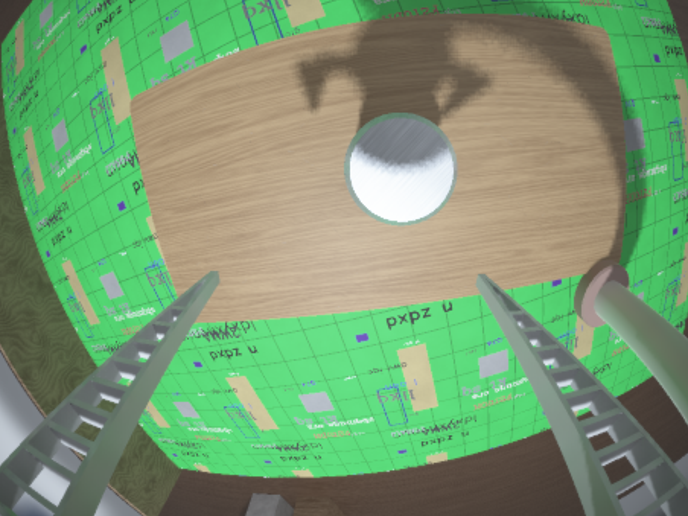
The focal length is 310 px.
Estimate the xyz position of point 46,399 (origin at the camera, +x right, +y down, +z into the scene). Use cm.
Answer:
(-51.1, 25.2, 31.7)

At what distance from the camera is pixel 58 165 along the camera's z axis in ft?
1.04

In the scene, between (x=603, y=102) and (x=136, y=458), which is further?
(x=136, y=458)

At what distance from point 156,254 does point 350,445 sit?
0.41 meters

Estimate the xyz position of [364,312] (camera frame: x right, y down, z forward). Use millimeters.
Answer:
(24, 63, 351)

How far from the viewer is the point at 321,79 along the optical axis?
26.5cm

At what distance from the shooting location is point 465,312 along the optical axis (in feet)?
1.12

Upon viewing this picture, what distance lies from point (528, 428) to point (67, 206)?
0.83 m

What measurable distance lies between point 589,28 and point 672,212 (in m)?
0.28

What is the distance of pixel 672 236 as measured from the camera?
10.87 inches

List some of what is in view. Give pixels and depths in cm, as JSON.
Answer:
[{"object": "can", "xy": [401, 169], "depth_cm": 18.5}]

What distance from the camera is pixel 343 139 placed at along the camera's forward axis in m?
0.28

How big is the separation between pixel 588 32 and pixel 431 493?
238.2 cm

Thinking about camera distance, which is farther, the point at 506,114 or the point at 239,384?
the point at 239,384

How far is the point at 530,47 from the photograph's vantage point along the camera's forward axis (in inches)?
9.01

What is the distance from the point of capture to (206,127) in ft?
0.94

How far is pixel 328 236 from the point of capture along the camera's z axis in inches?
12.60
